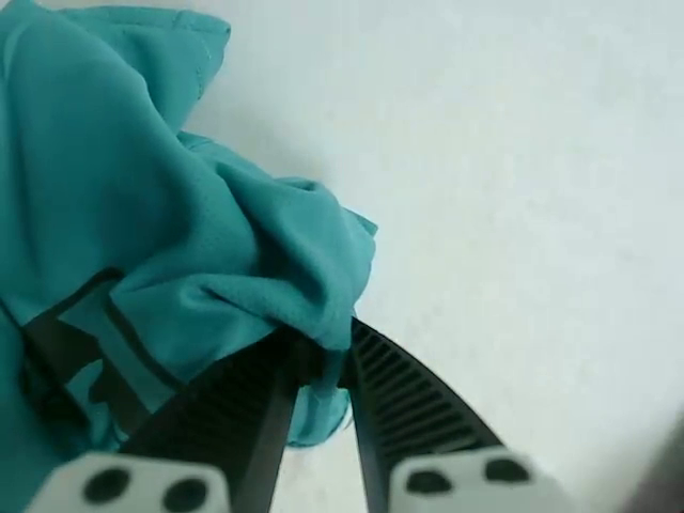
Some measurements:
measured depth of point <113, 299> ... 0.140 meters
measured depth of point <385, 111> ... 0.186 meters
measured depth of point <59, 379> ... 0.147 meters
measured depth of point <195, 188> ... 0.131 meters
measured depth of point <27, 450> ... 0.152 meters
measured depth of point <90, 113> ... 0.140 meters
